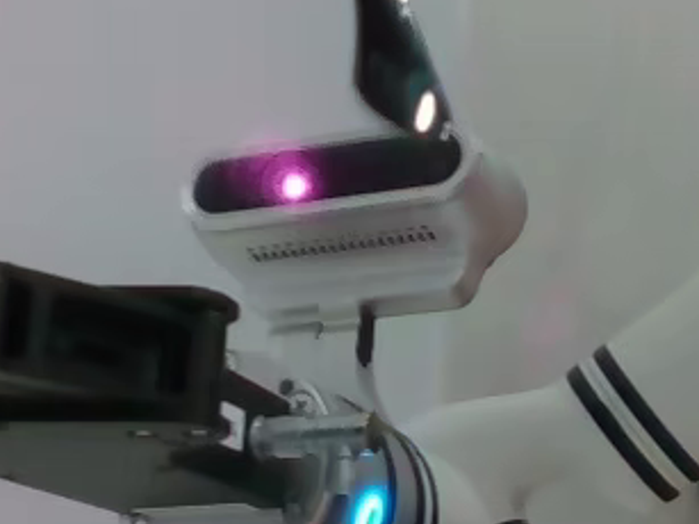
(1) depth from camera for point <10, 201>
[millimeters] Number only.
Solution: 841
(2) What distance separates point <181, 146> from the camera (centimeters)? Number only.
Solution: 83.3
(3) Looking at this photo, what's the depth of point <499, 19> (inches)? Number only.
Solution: 76.3
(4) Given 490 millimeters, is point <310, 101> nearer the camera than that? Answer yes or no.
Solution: no
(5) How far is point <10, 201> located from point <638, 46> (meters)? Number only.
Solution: 1.287
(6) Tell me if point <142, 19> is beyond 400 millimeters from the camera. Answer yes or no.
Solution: yes
